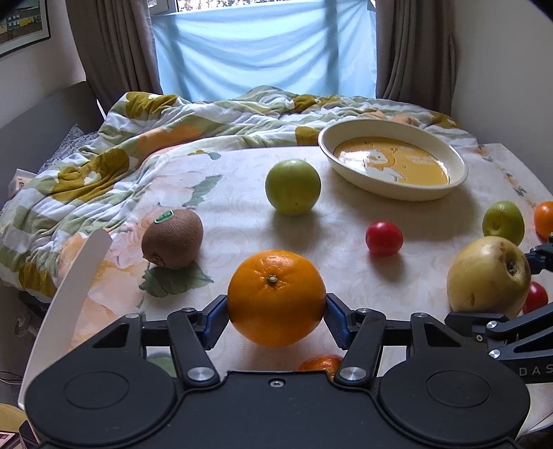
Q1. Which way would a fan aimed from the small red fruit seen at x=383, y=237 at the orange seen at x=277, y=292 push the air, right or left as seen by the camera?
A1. left

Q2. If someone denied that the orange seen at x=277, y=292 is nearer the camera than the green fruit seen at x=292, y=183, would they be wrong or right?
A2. wrong

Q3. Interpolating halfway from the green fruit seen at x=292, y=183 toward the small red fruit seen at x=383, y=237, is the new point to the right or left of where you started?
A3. right

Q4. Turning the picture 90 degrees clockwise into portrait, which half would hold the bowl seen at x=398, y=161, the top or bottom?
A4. bottom

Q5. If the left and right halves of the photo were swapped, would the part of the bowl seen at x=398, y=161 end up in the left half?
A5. yes

